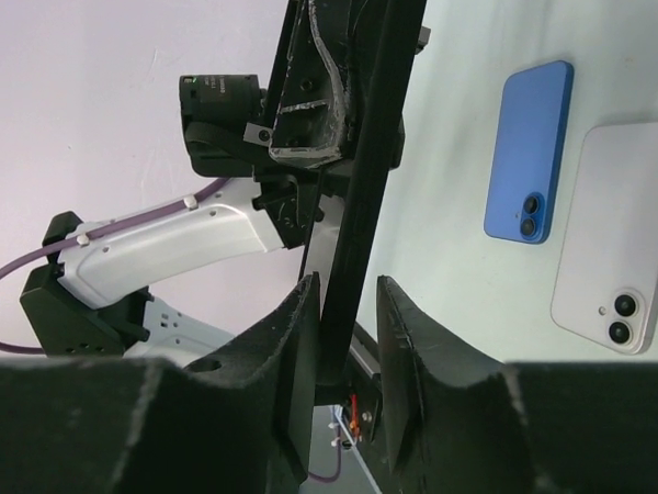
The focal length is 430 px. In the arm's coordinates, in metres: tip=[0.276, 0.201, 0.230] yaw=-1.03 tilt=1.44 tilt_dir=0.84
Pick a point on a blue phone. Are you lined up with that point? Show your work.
Blue phone: pixel (536, 92)
Going straight down, the gripper lands: right of the image
Gap right in the image ≈ -0.073 m
Gap up in the image ≈ 0.195 m
Image right, in the arm's axes = (cos(yaw), sin(yaw)) = (cos(-1.03), sin(-1.03)) = (0.515, -0.857)
Image up, in the arm's axes = (-sin(yaw), cos(yaw)) = (0.857, 0.515)
Move = gap right × image right + gap up × image up = -0.073 × (0.515, -0.857) + 0.195 × (0.857, 0.515) = (0.130, 0.163) m
New position = tip + move = (0.276, 0.201) + (0.130, 0.163) = (0.406, 0.364) m
Distance to move = √(0.130² + 0.163²) = 0.208 m
Lined up (within 0.02 m)? 0.208 ≥ 0.02, so no
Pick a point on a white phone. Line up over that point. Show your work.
White phone: pixel (634, 165)
Going straight down, the gripper lands: right of the image
Gap right in the image ≈ -0.017 m
Gap up in the image ≈ 0.100 m
Image right, in the arm's axes = (cos(yaw), sin(yaw)) = (cos(-1.03), sin(-1.03)) = (0.515, -0.857)
Image up, in the arm's axes = (-sin(yaw), cos(yaw)) = (0.857, 0.515)
Move = gap right × image right + gap up × image up = -0.017 × (0.515, -0.857) + 0.100 × (0.857, 0.515) = (0.077, 0.066) m
New position = tip + move = (0.276, 0.201) + (0.077, 0.066) = (0.353, 0.267) m
Distance to move = √(0.077² + 0.066²) = 0.101 m
Lined up before moving (within 0.02 m)? 0.101 ≥ 0.02, so no
